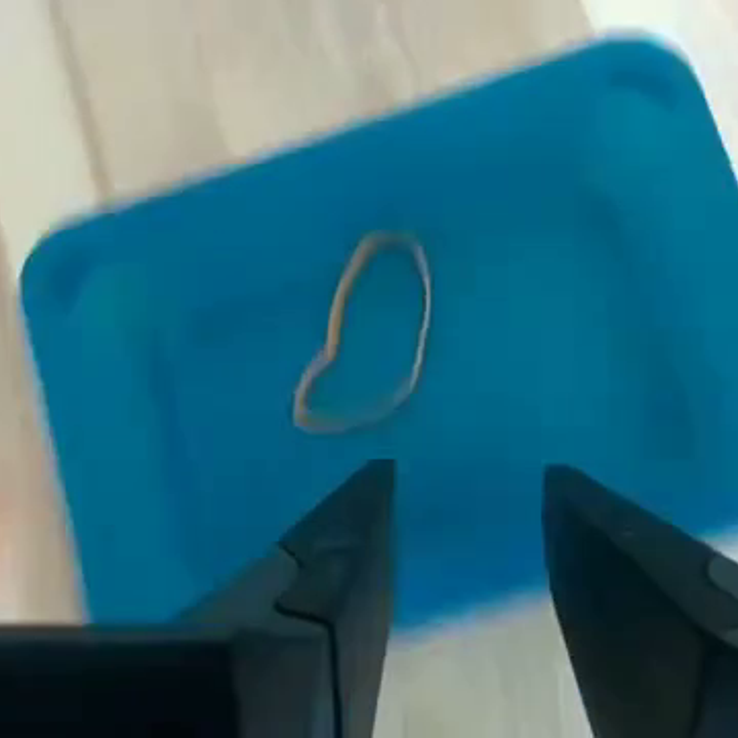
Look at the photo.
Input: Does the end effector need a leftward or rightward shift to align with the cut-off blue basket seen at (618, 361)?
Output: right
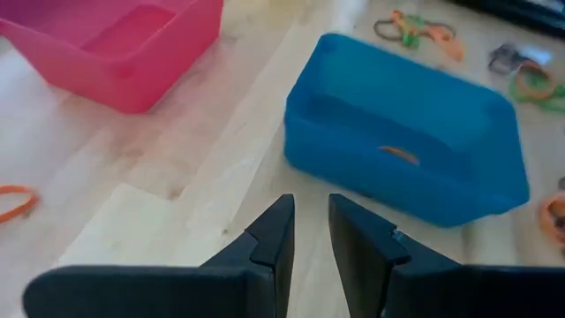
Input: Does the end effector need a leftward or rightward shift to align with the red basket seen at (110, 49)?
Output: left
